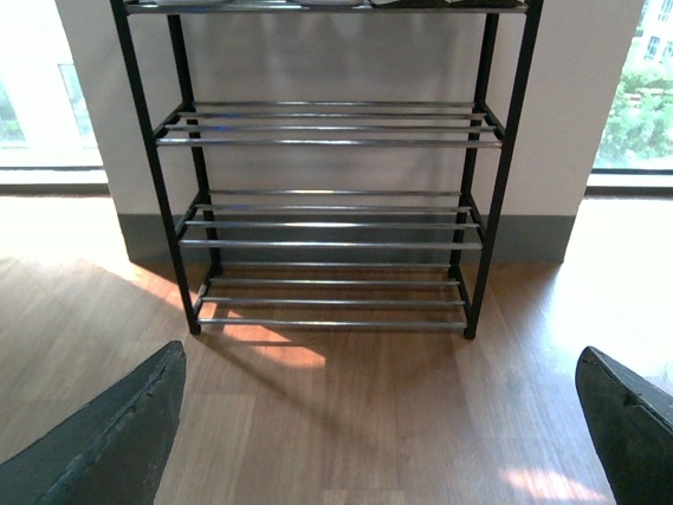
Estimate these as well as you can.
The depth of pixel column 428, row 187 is 92.9 cm.
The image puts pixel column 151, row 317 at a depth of 86.2 cm.
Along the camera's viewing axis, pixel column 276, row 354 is 79.0 cm out.
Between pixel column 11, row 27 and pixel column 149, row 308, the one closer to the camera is pixel column 149, row 308.
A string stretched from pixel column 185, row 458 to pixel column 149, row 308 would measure 33.6 cm.
